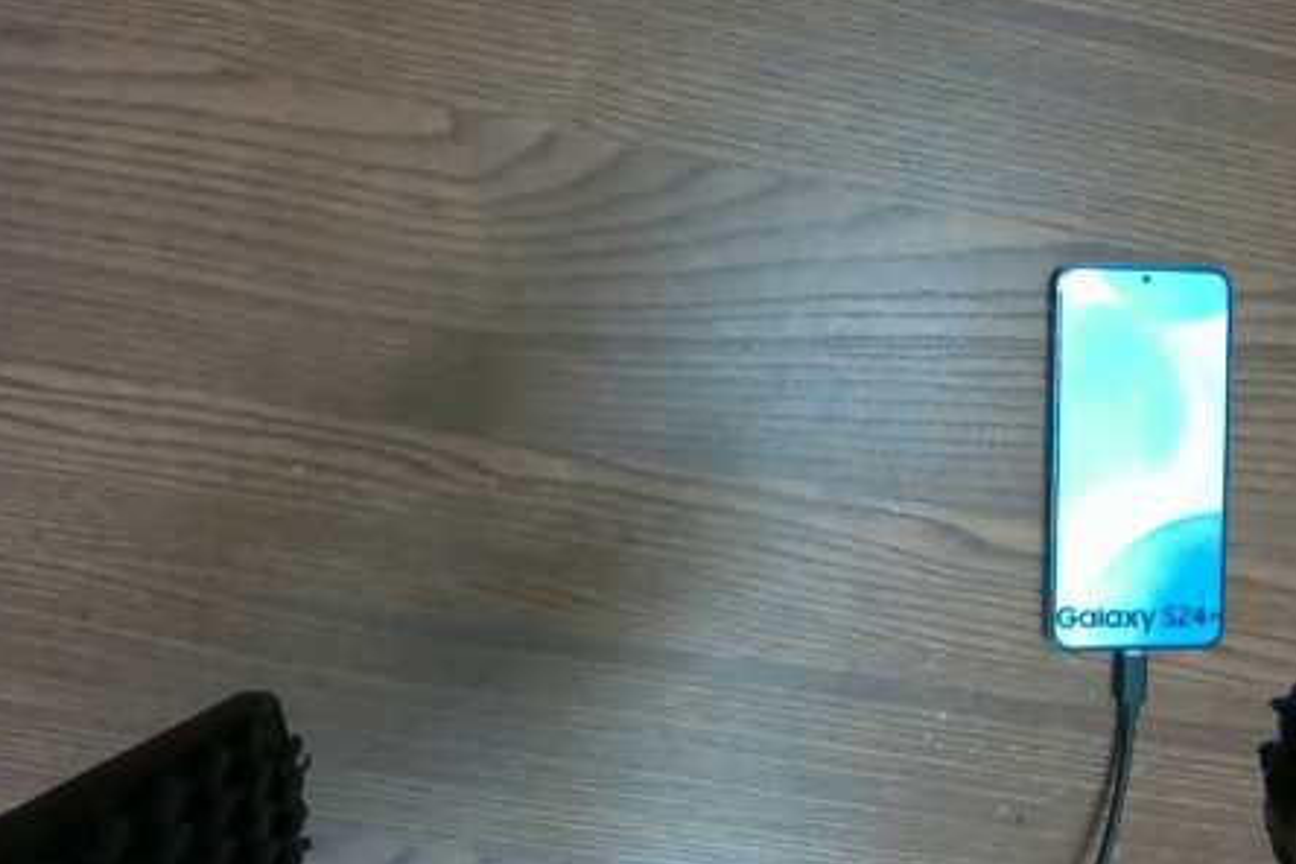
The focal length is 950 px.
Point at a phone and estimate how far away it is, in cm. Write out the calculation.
Position in the image: (1139, 313)
Edges: (1136, 647), (1142, 268)
Apparent size = sqrt((1142 - 1136)^2 + (647 - 268)^2) = 379 px
True size: about 15.6 cm
Depth = focal length * true size / apparent size = 950 * 15.6 / 379 = 39.1 cm
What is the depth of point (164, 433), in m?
0.35
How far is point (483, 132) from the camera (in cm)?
36.4
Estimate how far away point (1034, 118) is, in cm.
38.8
